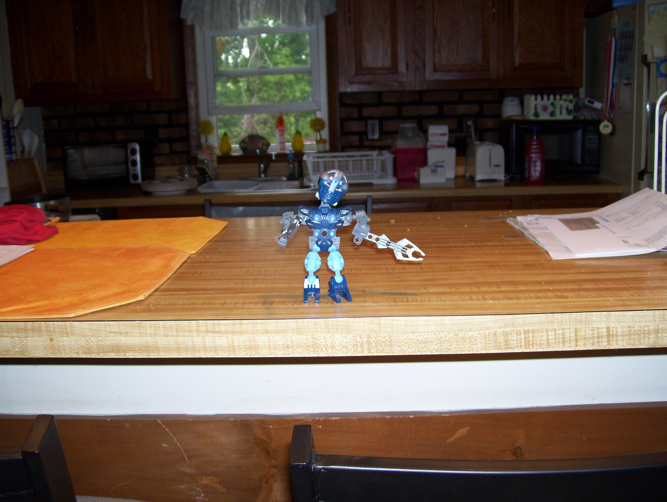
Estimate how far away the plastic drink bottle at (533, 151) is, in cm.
334.5
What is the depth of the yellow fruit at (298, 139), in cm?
388.8
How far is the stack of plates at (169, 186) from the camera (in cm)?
348.1
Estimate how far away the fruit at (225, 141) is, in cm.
378.4
